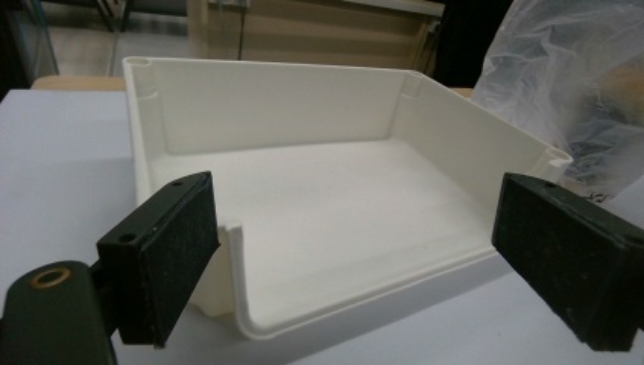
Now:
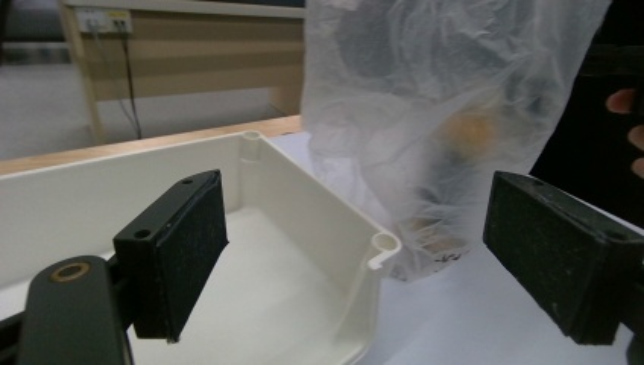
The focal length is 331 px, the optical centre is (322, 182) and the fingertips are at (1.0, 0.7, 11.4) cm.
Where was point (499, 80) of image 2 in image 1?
out of view
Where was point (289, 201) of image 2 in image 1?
[444, 131]
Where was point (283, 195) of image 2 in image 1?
[438, 126]
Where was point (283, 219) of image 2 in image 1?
[431, 149]
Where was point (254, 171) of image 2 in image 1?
[410, 106]
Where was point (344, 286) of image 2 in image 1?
[490, 205]
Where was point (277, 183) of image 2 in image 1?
[433, 116]
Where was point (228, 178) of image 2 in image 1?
[384, 109]
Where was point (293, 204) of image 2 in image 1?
[449, 133]
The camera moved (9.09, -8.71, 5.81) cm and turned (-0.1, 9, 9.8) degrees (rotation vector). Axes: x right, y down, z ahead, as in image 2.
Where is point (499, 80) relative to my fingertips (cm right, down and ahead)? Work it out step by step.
Same point in image 1: out of view, so can't triangulate
Depth by eye ≈ 14.1 cm
Right of the camera = (x - centre x) · depth / focal length = (499 - 322) · 14.1 / 331 = 7.5 cm
Down from the camera = (y - centre y) · depth / focal length = (80 - 182) · 14.1 / 331 = -4.3 cm
From the fingertips = (right, down, depth) - fingertips = (7.5, -4.3, 14.1) - (1.0, 0.7, 11.4) = (6.5, -5.0, 2.7) cm
Between the fingers? no
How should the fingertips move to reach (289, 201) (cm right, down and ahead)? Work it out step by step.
Same point in image 1: (444, 131)
Lens distortion: small
Corrected for the turn = (444, 131) rotated by (0.1, -9, -9.8) degrees = (378, 118)
Disparity in x = 378 - 289 = 89 px
Pixels from centre = 378 - 322 = 56 px
Depth = (focal length · move right - pixels from centre · move ahead) / disparity = (331 · 9.09 - 56 · 5.81) / 89 = (3008.79 - 325.36) / 89 = 2683.43 / 89 = 30.2 cm
Right of the camera = (x - centre x) · depth / focal length = (289 - 322) · 30.2 / 331 = -3.0 cm
Down from the camera = (y - centre y) · depth / focal length = (201 - 182) · 30.2 / 331 = 1.7 cm
From the fingertips = (right, down, depth) - fingertips = (-3.0, 1.7, 30.2) - (1.0, 0.7, 11.4) = (-4.0, 1.0, 18.8) cm
Between the fingers? no
